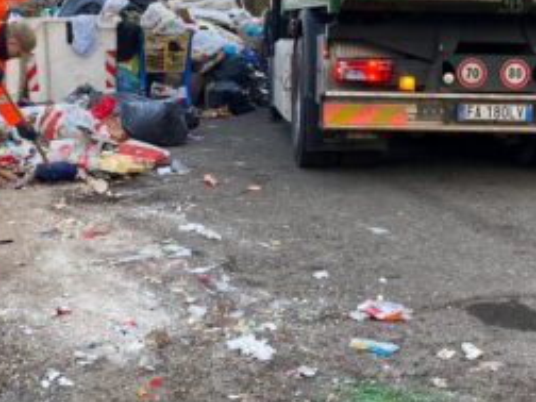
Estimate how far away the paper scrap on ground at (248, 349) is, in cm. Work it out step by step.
Edges: (228, 339), (272, 358)
Real size ≈ 17.6 cm
Apparent size = √((272 - 228)² + (358 - 339)²) = 48 px
Focal length ≈ 1070 px
Depth = focal length · real size / apparent size = 1070 · 17.6 / 48 = 392.3 cm
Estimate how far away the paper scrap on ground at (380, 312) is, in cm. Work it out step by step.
Edges: (351, 311), (411, 316)
Real size ≈ 24.4 cm
Apparent size = √((411 - 351)² + (316 - 311)²) = 60 px
Depth = focal length · real size / apparent size = 1070 · 24.4 / 60 = 435.1 cm
